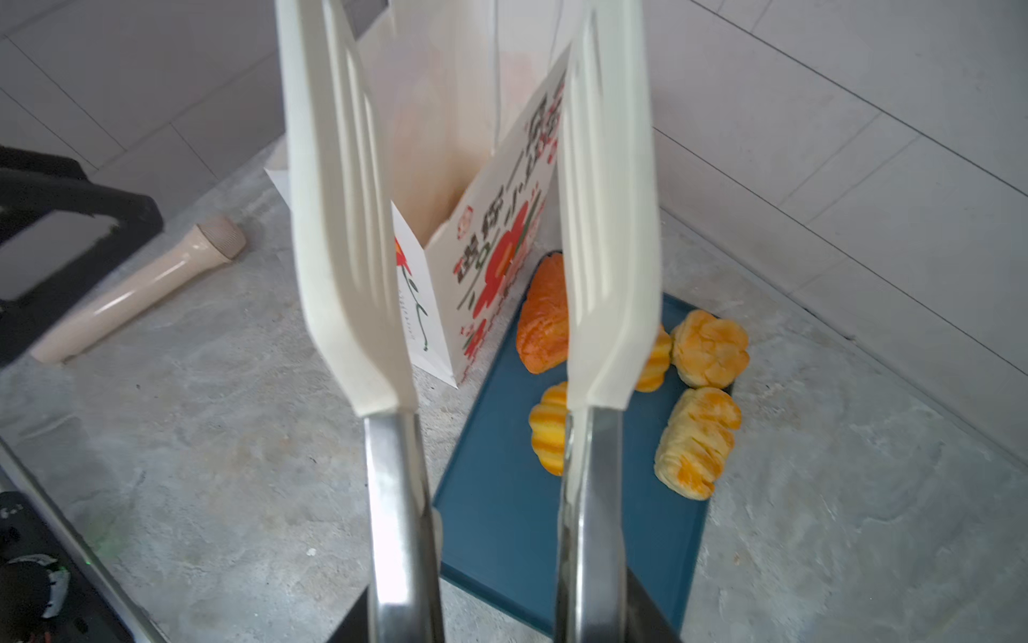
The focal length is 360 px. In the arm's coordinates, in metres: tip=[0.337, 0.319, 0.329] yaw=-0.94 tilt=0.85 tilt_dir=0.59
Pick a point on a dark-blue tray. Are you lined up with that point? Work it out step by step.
Dark-blue tray: pixel (501, 529)
Spot straight below the gripper: (477, 517)
Error right in the image ≈ 0.025 m
Error up in the image ≈ -0.012 m
Image right, in the arm's axes = (cos(yaw), sin(yaw)) = (cos(-0.94), sin(-0.94)) = (0.590, -0.808)
Image up, in the arm's axes = (-sin(yaw), cos(yaw)) = (0.808, 0.590)
Move = error right · image right + error up · image up = 0.025 · (0.590, -0.808) + (-0.012) · (0.808, 0.590) = (0.005, -0.027) m
Target = tip + move = (0.337, 0.319) + (0.005, -0.027) = (0.342, 0.292) m
Length of the move = √(0.005² + (-0.027)²) = 0.027 m
Lined up (within 0.02 m)? 0.027 ≥ 0.02, so no
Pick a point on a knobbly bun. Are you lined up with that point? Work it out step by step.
Knobbly bun: pixel (710, 347)
Spot straight below the gripper: (477, 517)
Error right in the image ≈ 0.259 m
Error up in the image ≈ 0.160 m
Image right, in the arm's axes = (cos(yaw), sin(yaw)) = (cos(-0.94), sin(-0.94)) = (0.590, -0.808)
Image up, in the arm's axes = (-sin(yaw), cos(yaw)) = (0.808, 0.590)
Move = error right · image right + error up · image up = 0.259 · (0.590, -0.808) + 0.160 · (0.808, 0.590) = (0.282, -0.115) m
Target = tip + move = (0.337, 0.319) + (0.282, -0.115) = (0.619, 0.204) m
Length of the move = √(0.282² + (-0.115)²) = 0.305 m
Lined up (within 0.02 m)? 0.305 ≥ 0.02, so no
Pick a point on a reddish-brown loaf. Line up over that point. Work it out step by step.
Reddish-brown loaf: pixel (542, 323)
Spot straight below the gripper: (477, 517)
Error right in the image ≈ 0.070 m
Error up in the image ≈ 0.186 m
Image right, in the arm's axes = (cos(yaw), sin(yaw)) = (cos(-0.94), sin(-0.94)) = (0.590, -0.808)
Image up, in the arm's axes = (-sin(yaw), cos(yaw)) = (0.808, 0.590)
Move = error right · image right + error up · image up = 0.070 · (0.590, -0.808) + 0.186 · (0.808, 0.590) = (0.192, 0.053) m
Target = tip + move = (0.337, 0.319) + (0.192, 0.053) = (0.529, 0.372) m
Length of the move = √(0.192² + 0.053²) = 0.199 m
Lined up before moving (within 0.02 m)? 0.199 ≥ 0.02, so no
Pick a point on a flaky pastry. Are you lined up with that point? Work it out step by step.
Flaky pastry: pixel (695, 440)
Spot straight below the gripper: (477, 517)
Error right in the image ≈ 0.224 m
Error up in the image ≈ 0.066 m
Image right, in the arm's axes = (cos(yaw), sin(yaw)) = (cos(-0.94), sin(-0.94)) = (0.590, -0.808)
Image up, in the arm's axes = (-sin(yaw), cos(yaw)) = (0.808, 0.590)
Move = error right · image right + error up · image up = 0.224 · (0.590, -0.808) + 0.066 · (0.808, 0.590) = (0.185, -0.142) m
Target = tip + move = (0.337, 0.319) + (0.185, -0.142) = (0.522, 0.177) m
Length of the move = √(0.185² + (-0.142)²) = 0.233 m
Lined up (within 0.02 m)? 0.233 ≥ 0.02, so no
